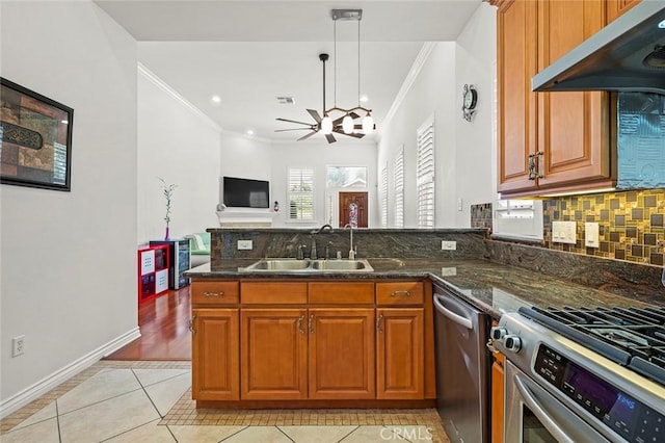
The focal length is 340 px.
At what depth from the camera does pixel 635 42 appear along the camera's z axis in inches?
37.5

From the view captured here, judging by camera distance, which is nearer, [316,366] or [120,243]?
[316,366]

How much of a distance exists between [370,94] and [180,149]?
3.60 m

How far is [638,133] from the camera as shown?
46.4 inches

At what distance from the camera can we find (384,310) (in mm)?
2033

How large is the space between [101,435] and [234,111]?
613 centimetres

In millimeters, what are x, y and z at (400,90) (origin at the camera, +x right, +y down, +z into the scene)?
(1149, -2201, 5742)

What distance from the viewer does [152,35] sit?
126 inches

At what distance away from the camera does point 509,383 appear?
111cm

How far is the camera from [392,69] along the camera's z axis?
16.1ft

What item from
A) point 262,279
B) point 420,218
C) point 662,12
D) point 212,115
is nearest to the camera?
point 662,12

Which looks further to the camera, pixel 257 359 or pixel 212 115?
pixel 212 115

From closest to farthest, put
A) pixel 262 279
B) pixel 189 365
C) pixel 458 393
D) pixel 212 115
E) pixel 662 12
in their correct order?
1. pixel 662 12
2. pixel 458 393
3. pixel 262 279
4. pixel 189 365
5. pixel 212 115

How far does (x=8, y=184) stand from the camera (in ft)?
6.63

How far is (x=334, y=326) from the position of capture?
2041 mm

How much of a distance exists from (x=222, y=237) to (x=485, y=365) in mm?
1986

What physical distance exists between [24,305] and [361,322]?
2127mm

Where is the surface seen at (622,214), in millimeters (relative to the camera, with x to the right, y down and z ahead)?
(1251, -29, 1466)

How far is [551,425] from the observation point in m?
0.86

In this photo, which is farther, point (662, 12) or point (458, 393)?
point (458, 393)

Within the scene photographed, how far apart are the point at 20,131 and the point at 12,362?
1411mm

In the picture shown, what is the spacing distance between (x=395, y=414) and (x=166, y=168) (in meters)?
5.28

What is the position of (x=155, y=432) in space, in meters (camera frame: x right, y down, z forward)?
(-1.00, 1.19, 1.92)
